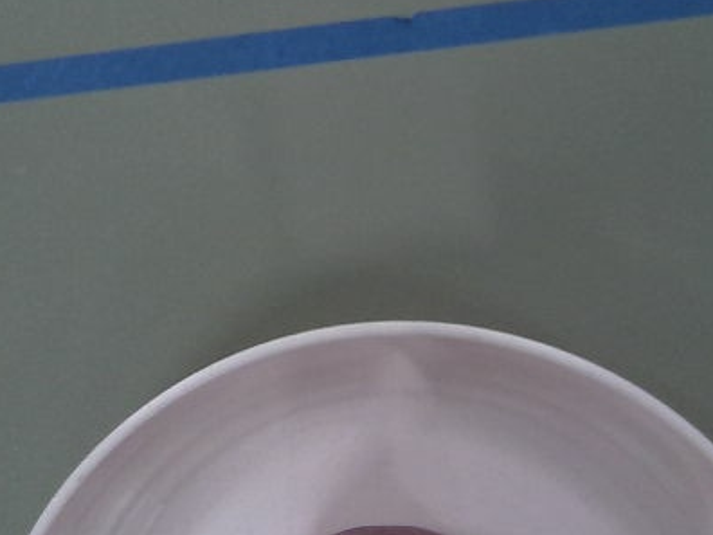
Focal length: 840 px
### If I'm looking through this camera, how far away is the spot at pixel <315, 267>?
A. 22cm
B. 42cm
A

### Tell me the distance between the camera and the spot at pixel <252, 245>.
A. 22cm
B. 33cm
A

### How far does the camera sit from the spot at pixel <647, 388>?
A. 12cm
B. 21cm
B

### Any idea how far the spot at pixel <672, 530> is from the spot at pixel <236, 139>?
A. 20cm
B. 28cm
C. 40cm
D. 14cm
D

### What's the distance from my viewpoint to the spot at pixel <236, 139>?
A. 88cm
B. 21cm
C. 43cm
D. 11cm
B

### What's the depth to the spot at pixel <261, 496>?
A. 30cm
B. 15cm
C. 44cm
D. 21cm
D

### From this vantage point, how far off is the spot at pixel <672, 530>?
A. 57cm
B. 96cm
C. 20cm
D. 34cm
C

